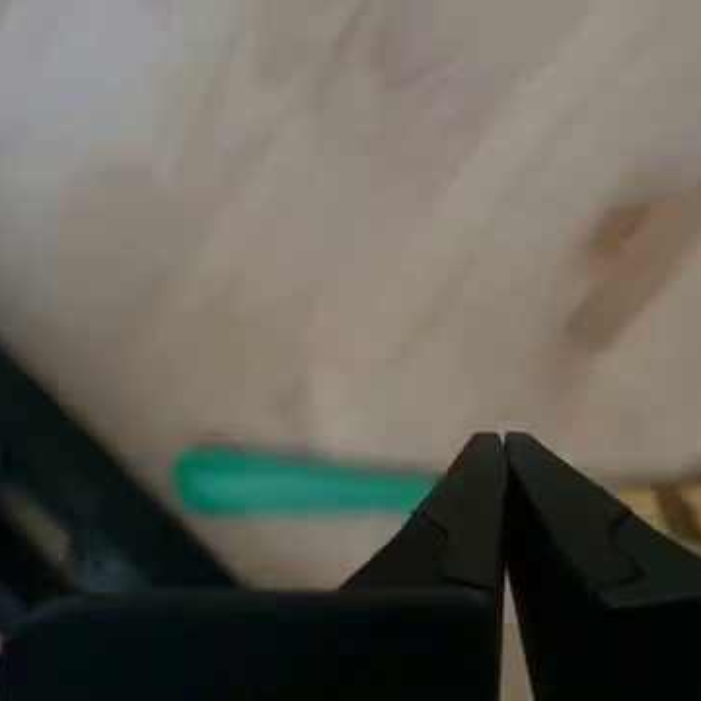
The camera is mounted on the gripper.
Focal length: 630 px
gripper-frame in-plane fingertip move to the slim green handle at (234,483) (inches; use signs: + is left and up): (2.8, -1.8)
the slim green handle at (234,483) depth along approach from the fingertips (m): 0.068
